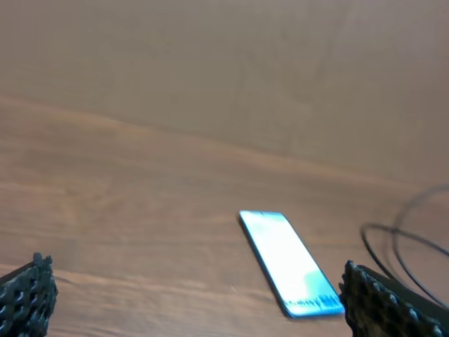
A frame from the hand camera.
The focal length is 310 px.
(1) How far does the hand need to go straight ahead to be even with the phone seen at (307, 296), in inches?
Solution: 6.3
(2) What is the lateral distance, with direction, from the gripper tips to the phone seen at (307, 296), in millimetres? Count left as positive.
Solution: -114
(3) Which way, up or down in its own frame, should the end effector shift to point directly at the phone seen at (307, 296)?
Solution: down
